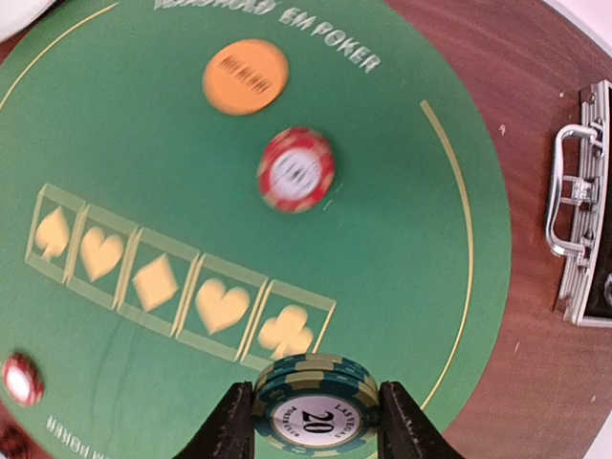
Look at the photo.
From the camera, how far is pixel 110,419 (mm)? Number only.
192
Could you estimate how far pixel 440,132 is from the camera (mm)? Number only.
197
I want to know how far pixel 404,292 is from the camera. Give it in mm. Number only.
202
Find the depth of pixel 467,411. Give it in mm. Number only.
217
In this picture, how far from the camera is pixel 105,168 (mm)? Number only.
181
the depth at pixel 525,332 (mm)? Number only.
217
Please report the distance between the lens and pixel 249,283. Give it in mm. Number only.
194
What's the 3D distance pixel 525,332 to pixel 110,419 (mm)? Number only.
342
